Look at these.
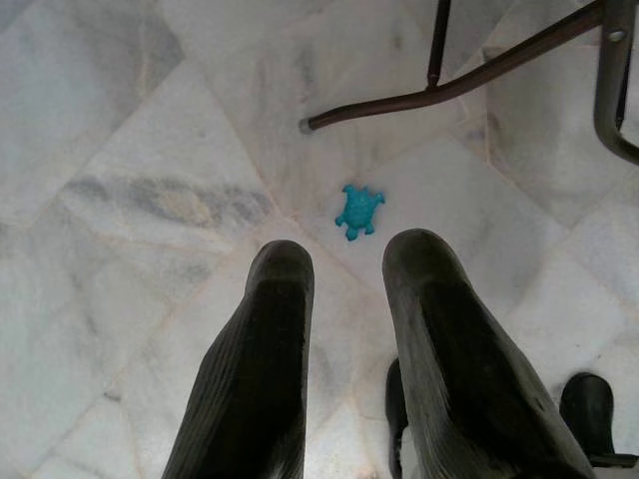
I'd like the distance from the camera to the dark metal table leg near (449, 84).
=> about 549 millimetres
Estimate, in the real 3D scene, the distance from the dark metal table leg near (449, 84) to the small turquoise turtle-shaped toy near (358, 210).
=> about 218 millimetres
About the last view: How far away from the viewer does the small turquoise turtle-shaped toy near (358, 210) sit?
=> about 631 millimetres
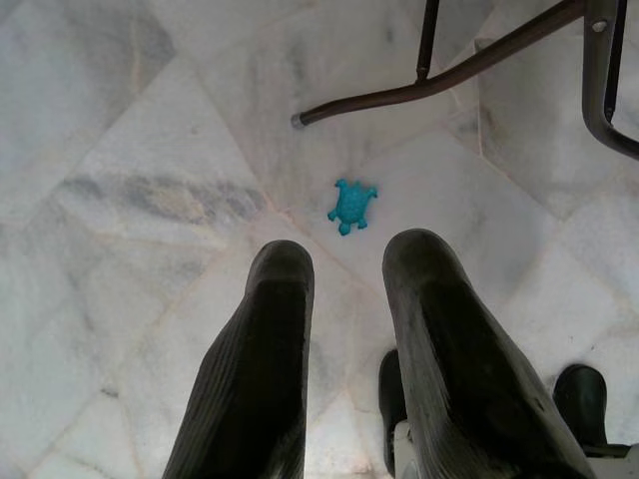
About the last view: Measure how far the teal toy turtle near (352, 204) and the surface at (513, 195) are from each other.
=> about 249 millimetres
